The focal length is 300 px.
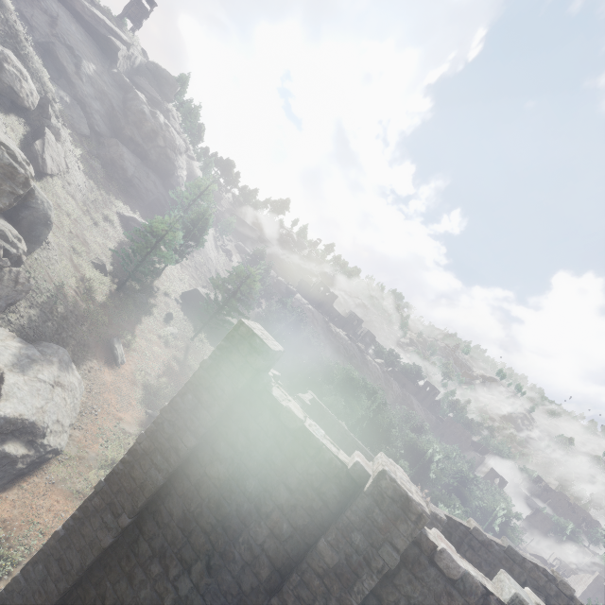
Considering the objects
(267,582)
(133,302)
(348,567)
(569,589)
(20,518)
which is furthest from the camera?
(133,302)

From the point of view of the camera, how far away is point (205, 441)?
26.7 ft

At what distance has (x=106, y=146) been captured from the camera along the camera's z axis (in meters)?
44.9

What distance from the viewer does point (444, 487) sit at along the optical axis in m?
61.8

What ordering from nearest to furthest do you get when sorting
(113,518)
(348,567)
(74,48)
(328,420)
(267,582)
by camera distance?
(348,567) < (267,582) < (113,518) < (328,420) < (74,48)

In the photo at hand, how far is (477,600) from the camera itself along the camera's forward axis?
6.20 m

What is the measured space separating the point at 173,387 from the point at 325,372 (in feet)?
88.3

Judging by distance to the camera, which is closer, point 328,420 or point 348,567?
point 348,567

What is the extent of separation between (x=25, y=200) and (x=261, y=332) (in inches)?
711

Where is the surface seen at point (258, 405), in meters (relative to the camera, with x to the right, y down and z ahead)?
(-1.17, 2.72, 8.02)

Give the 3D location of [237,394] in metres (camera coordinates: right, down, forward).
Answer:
(-1.70, 2.42, 7.94)

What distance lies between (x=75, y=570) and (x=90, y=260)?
26065 mm

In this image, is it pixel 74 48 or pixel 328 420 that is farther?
pixel 74 48

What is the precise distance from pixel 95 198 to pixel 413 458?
6355 centimetres

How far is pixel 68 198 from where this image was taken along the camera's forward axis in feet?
96.1

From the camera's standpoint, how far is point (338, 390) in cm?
4644

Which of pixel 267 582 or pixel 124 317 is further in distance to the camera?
pixel 124 317

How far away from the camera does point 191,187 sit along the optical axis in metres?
49.2

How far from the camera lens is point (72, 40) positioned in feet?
143

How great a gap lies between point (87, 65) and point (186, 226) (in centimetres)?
3149

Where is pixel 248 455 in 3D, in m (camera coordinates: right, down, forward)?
(-1.40, 3.94, 7.81)

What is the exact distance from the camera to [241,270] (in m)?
34.3

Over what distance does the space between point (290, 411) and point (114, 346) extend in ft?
67.6
